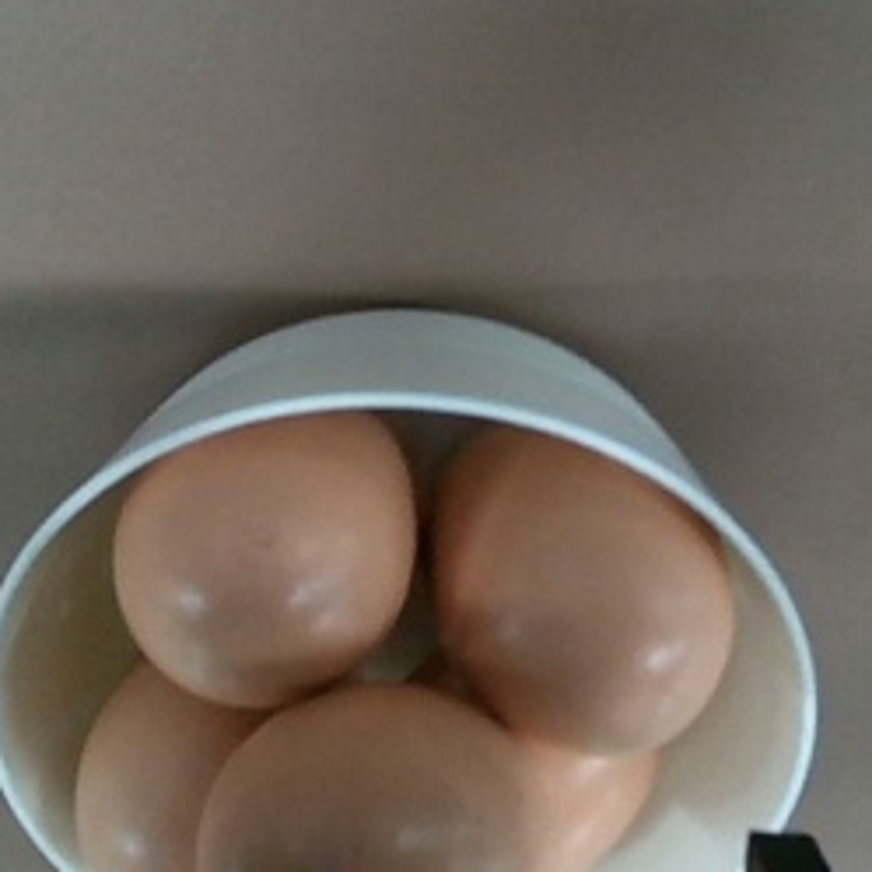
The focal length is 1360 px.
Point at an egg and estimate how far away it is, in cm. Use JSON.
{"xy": [264, 544], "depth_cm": 17.2}
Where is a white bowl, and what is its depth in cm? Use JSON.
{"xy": [443, 376], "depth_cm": 17.4}
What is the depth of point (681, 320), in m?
0.21
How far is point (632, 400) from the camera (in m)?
0.20
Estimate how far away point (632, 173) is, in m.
0.20
